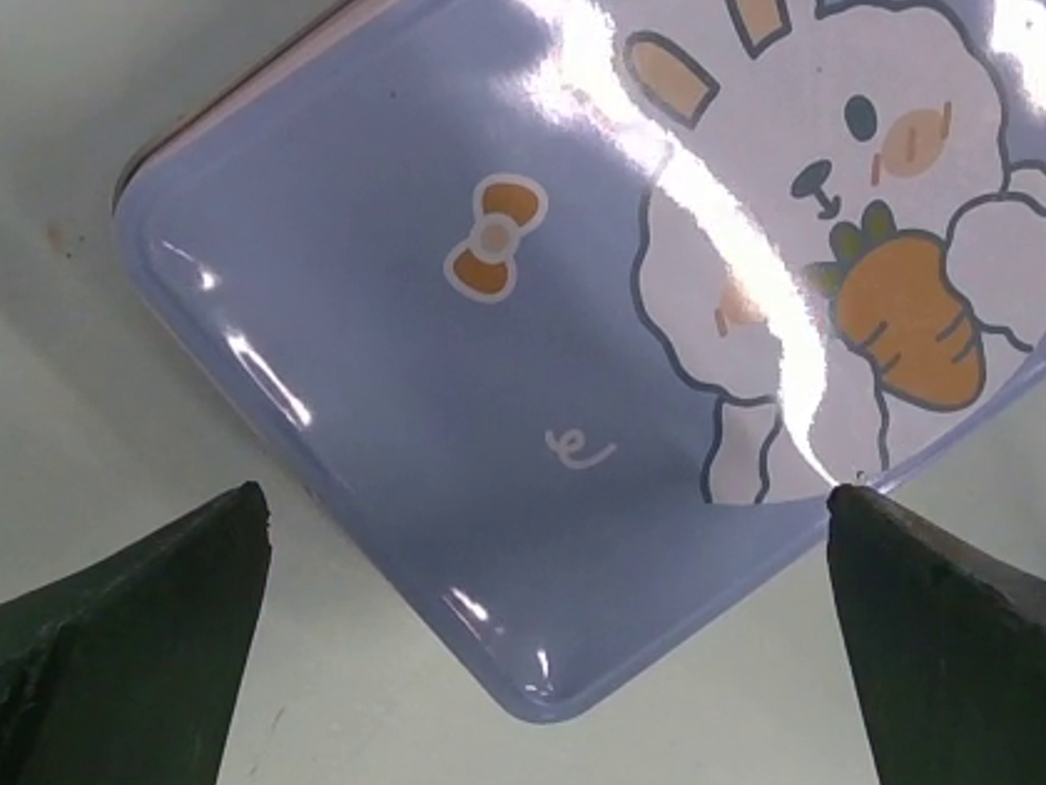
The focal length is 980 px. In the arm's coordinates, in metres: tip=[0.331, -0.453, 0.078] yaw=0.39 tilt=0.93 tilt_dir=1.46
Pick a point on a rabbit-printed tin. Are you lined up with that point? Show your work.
Rabbit-printed tin: at (753, 145)
Going straight down, the gripper lands at: (518, 496)
Error right in the image ≈ 0.029 m
Error up in the image ≈ 0.055 m
Image right, in the arm's axes = (cos(yaw), sin(yaw)) = (cos(0.39), sin(0.39)) = (0.925, 0.380)
Image up, in the arm's axes = (-sin(yaw), cos(yaw)) = (-0.380, 0.925)
Move = error right × image right + error up × image up = 0.029 × (0.925, 0.380) + 0.055 × (-0.380, 0.925) = (0.006, 0.062) m
Target = tip + move = (0.331, -0.453) + (0.006, 0.062) = (0.337, -0.391) m
Length of the move = √(0.006² + 0.062²) = 0.062 m
Lined up (within 0.02 m)? 0.062 ≥ 0.02, so no
